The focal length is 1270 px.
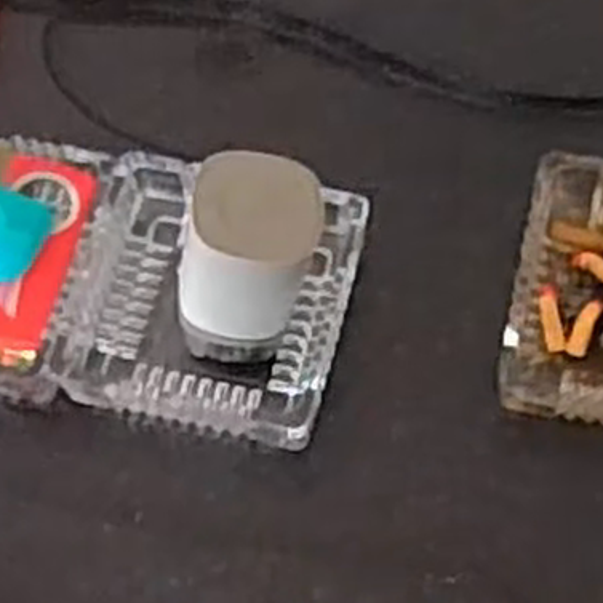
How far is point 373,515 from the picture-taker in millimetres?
559

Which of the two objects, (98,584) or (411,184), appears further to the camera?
(411,184)

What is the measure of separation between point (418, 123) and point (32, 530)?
277mm

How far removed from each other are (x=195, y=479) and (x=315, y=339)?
8.6cm

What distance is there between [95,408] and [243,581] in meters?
0.11

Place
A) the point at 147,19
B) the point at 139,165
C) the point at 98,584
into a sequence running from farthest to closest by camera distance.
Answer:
the point at 147,19 > the point at 139,165 > the point at 98,584

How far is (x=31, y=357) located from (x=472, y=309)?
0.21 meters

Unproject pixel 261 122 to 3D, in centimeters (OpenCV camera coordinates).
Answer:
(-2.0, -8.9, 65.7)

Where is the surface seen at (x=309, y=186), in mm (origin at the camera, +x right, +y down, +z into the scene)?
(3, -47, 539)

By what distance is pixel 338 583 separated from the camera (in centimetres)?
54.3

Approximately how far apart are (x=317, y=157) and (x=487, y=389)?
15.0cm

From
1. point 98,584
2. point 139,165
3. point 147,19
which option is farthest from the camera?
point 147,19

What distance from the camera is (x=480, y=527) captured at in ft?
1.80

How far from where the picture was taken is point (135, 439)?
59.0cm

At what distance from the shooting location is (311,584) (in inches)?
21.42

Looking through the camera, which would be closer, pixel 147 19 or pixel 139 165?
pixel 139 165

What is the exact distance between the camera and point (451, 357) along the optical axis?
0.60 metres

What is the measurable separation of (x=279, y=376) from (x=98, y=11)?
9.64 inches

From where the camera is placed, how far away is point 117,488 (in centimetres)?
57.9

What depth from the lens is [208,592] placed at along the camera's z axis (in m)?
0.55

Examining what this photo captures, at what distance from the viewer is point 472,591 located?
0.53 meters

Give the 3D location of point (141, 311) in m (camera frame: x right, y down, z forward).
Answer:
(-0.077, 0.005, 0.618)
